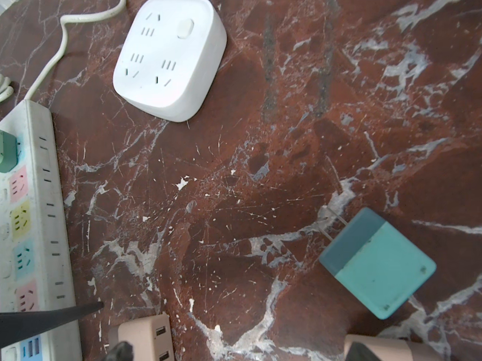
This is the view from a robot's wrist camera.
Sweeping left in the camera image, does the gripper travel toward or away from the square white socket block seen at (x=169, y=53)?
toward

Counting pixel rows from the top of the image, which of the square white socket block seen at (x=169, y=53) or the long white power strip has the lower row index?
the square white socket block

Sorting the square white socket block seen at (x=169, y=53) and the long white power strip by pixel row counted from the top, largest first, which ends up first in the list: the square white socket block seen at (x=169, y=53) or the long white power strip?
the long white power strip

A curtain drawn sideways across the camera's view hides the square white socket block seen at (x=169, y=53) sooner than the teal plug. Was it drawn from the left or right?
left

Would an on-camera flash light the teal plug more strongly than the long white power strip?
yes

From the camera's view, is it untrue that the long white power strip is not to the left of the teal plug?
yes

